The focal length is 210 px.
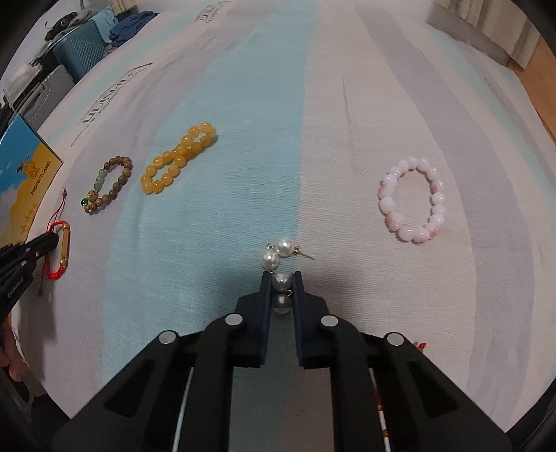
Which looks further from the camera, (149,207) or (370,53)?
(370,53)

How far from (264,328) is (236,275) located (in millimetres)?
55

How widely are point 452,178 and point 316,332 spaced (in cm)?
19.5

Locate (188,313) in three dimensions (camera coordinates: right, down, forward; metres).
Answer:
(-0.060, 0.055, 0.118)

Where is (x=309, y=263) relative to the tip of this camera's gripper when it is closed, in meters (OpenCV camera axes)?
(0.015, -0.014, 0.000)

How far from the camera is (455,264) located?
12.6cm

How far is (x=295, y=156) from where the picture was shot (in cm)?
16.2

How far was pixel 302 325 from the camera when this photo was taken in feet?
0.258

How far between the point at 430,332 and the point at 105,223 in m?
0.270

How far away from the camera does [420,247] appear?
0.131 m

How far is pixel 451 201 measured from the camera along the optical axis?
0.147 m

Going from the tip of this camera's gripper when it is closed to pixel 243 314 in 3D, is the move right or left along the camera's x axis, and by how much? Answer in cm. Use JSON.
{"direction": "left", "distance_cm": 1.8}

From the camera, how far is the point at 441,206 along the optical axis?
13.8 centimetres

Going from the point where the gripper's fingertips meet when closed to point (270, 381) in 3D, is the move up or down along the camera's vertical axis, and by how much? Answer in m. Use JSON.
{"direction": "down", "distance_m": 0.055}

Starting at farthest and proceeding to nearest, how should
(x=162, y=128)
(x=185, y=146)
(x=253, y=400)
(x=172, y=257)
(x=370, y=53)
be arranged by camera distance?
(x=370, y=53) → (x=162, y=128) → (x=185, y=146) → (x=172, y=257) → (x=253, y=400)

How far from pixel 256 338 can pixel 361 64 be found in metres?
0.381

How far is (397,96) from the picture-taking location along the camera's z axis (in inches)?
8.52

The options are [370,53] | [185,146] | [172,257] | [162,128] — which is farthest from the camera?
[370,53]

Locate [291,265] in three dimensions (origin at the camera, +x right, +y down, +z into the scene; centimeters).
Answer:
(0.5, 2.4, 12.9)

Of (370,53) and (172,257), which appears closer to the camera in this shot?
(172,257)

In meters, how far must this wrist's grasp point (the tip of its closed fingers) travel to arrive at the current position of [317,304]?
0.040

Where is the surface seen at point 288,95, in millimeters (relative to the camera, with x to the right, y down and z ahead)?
(5, -142, 202)

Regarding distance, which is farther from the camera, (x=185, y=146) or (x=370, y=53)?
(x=370, y=53)

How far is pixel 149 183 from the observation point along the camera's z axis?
0.153 metres

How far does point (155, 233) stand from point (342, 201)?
13.8 centimetres

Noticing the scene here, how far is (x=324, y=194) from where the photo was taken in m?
0.148

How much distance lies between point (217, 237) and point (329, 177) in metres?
0.091
